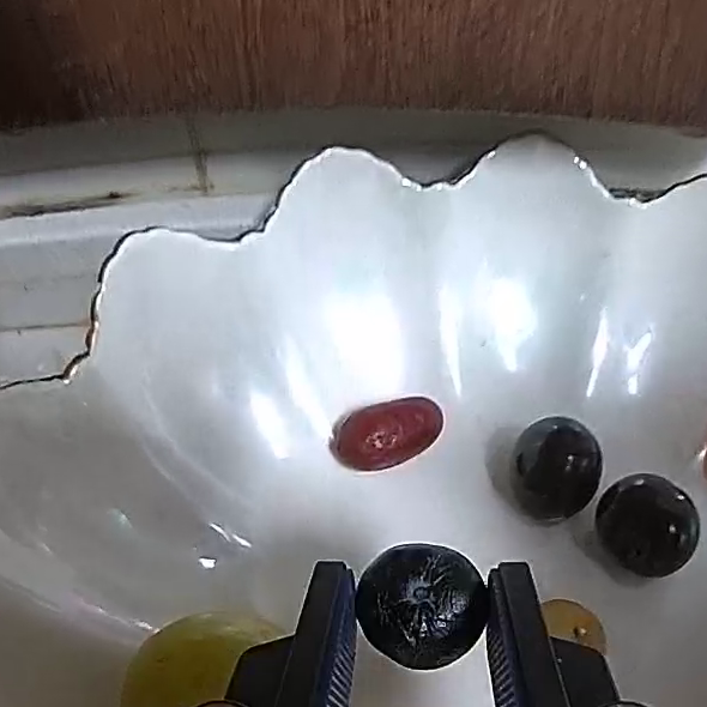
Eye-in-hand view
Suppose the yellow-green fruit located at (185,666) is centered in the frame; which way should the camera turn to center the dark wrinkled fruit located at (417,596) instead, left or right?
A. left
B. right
B
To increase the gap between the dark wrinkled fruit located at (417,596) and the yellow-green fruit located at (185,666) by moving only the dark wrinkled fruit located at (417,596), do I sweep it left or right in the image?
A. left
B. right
B
